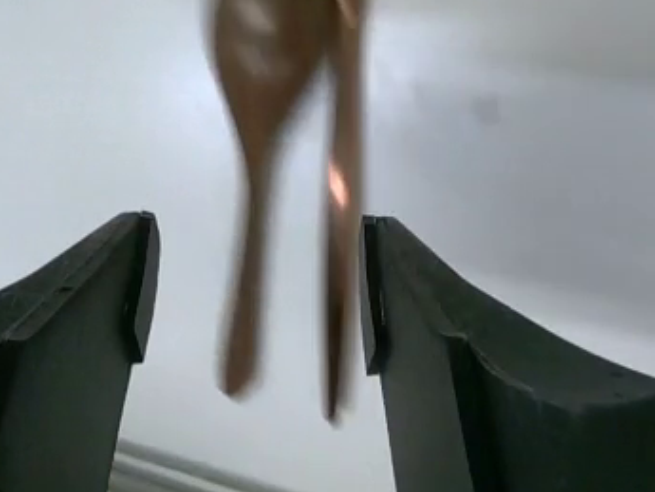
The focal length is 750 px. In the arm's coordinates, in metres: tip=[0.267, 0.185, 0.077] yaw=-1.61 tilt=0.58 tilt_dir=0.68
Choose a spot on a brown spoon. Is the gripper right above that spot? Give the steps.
Brown spoon: at (274, 10)
Going straight down, the gripper lands at: (351, 123)
Gap right in the image ≈ -0.018 m
Gap up in the image ≈ 0.031 m
Image right, in the arm's axes = (cos(yaw), sin(yaw)) = (cos(-1.61), sin(-1.61)) = (-0.039, -0.999)
Image up, in the arm's axes = (-sin(yaw), cos(yaw)) = (0.999, -0.039)
Move = gap right * image right + gap up * image up = -0.018 * (-0.039, -0.999) + 0.031 * (0.999, -0.039) = (0.032, 0.017) m
New position = tip + move = (0.267, 0.185) + (0.032, 0.017) = (0.299, 0.202) m
Distance to move = sqrt(0.032^2 + 0.017^2) = 0.036 m
Lined up (within 0.02 m)? 0.036 >= 0.02, so no
